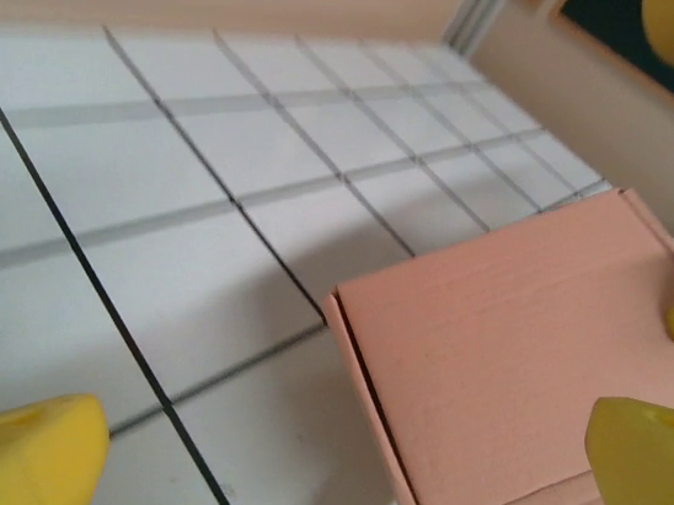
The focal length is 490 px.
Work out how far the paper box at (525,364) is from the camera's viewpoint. 7.5 in.
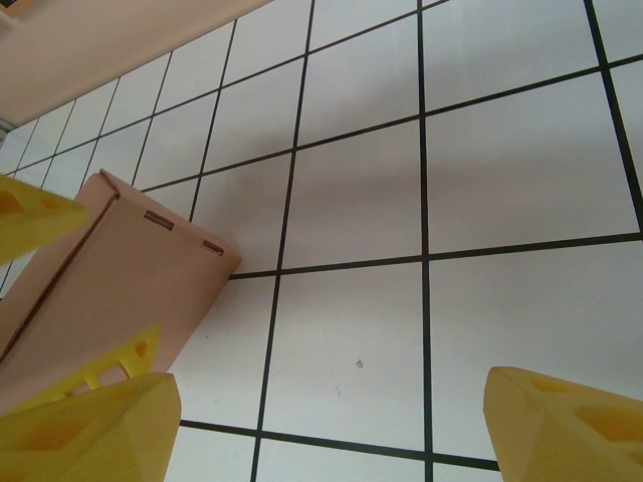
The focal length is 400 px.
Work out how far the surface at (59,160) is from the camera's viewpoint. 20.4 in.
